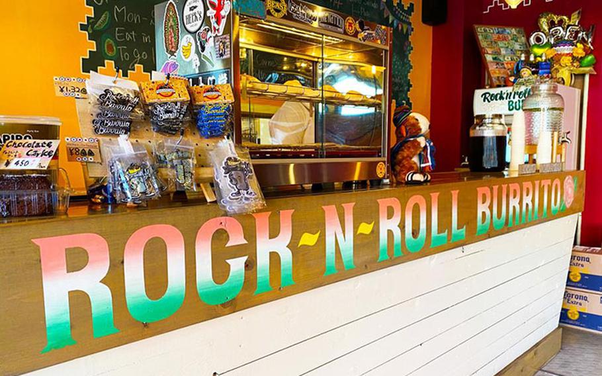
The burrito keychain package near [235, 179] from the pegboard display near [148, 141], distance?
0.22 meters

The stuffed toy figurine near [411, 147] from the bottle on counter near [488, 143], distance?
0.86 meters

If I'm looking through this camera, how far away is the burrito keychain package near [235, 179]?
1.34 meters

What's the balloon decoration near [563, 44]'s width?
0.36 meters

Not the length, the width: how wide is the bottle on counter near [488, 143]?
0.16 meters

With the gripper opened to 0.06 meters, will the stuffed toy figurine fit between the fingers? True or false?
false

